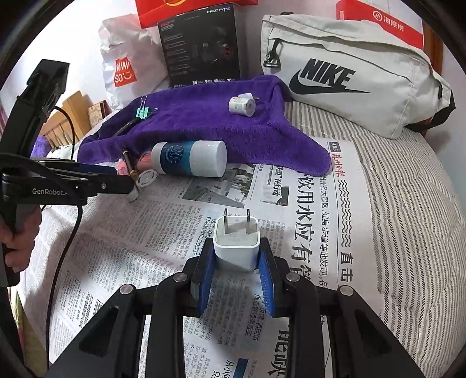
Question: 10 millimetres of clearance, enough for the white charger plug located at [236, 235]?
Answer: No

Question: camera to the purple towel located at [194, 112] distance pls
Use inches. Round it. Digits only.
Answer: 11

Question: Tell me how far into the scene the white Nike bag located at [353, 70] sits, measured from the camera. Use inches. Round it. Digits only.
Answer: 7

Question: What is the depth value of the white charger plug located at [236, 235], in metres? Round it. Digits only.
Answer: 0.10

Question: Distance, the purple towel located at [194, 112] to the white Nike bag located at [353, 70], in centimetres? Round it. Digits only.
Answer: 28

